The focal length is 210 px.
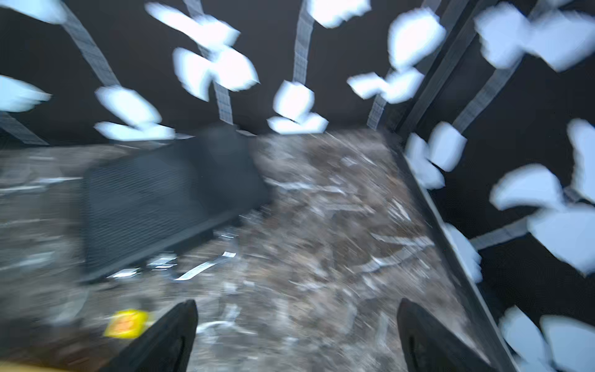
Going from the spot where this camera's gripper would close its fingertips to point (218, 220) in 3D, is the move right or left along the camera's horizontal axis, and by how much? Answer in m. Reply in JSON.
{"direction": "left", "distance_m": 0.121}

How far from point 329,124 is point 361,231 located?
10.46 inches

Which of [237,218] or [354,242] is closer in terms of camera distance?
[237,218]

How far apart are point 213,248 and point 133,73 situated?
32.2cm

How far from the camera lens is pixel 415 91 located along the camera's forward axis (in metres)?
0.49

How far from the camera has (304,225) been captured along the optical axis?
1.333ft

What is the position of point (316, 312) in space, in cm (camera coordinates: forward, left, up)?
(33.2, -3.5, -18.2)

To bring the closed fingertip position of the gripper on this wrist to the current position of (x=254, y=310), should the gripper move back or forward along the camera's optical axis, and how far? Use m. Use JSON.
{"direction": "forward", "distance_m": 0.231}

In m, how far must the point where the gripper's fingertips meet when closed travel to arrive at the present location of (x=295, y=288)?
0.27

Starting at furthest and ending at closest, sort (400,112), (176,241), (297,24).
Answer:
(400,112), (297,24), (176,241)

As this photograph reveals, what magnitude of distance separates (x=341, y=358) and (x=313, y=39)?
482 millimetres

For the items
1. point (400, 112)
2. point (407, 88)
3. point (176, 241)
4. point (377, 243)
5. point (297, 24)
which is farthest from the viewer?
point (400, 112)

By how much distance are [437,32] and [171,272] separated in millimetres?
620

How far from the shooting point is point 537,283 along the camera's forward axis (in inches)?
12.57

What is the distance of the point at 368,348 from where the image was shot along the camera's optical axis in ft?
1.02

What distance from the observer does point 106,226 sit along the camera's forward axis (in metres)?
0.31

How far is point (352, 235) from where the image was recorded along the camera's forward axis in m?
0.40

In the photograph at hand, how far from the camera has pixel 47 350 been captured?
0.28 meters

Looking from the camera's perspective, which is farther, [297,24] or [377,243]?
[377,243]

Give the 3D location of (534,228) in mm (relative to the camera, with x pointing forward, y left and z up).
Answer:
(317, -365, -55)

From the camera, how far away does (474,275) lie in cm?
41.4

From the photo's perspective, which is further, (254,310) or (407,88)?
(407,88)

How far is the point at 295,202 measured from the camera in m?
0.43

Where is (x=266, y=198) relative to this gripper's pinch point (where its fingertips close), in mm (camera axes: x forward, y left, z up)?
(261, 49, 35)

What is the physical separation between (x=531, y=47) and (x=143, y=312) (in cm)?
66.7

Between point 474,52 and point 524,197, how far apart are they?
24.5 cm

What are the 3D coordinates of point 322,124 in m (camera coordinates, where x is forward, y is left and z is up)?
(0.529, -0.071, 0.154)
